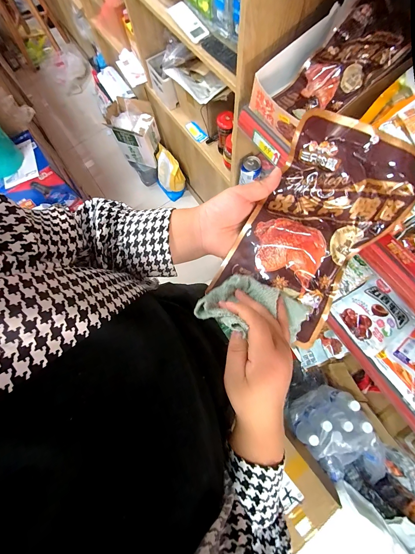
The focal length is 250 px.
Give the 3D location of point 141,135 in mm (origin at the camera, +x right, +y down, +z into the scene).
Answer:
(-338, -720, 1229)

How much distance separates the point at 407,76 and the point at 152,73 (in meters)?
0.904

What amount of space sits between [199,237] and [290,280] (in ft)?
0.423

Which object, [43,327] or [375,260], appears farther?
[375,260]

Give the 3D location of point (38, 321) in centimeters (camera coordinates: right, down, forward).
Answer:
(-11.6, 3.0, 16.7)

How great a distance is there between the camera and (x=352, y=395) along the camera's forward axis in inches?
35.31

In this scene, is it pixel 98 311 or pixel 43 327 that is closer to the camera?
pixel 43 327

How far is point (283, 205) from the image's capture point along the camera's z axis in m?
0.304

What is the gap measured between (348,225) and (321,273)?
0.064 metres

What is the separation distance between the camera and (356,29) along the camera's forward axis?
0.463 m

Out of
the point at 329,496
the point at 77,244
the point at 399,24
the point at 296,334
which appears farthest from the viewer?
the point at 329,496

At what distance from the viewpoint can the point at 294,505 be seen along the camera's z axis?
80.1 centimetres

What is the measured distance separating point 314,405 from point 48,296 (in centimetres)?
99.9

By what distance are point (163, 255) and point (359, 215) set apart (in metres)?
0.224

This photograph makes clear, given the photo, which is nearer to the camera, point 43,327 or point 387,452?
point 43,327

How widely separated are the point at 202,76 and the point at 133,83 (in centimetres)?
43.7

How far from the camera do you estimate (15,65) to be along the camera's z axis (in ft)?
5.873

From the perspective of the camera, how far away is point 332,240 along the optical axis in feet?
0.975

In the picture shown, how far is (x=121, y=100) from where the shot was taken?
1.217 metres

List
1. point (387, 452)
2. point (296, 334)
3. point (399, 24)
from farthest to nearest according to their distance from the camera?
1. point (387, 452)
2. point (399, 24)
3. point (296, 334)

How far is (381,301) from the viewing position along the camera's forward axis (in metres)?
0.786

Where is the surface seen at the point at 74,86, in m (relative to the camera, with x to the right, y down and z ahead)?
(-1.023, -1.460, 1.813)

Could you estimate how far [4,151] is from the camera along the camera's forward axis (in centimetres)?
86.6
